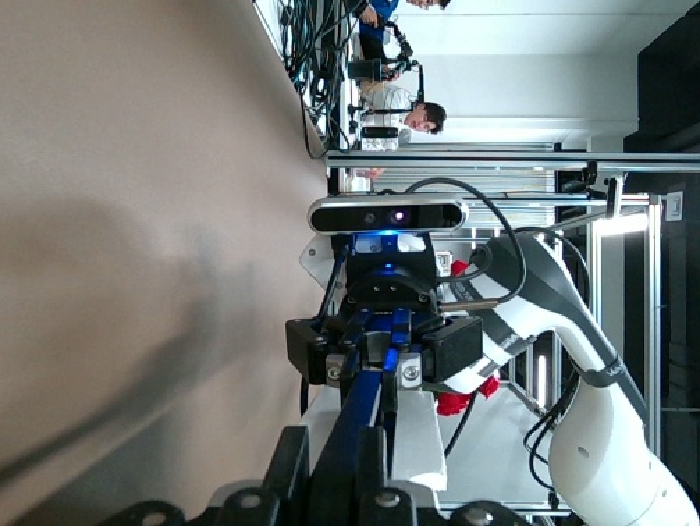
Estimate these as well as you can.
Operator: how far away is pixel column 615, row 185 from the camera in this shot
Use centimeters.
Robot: ~134.0 centimeters
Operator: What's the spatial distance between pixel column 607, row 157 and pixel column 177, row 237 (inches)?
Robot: ~48.1 inches
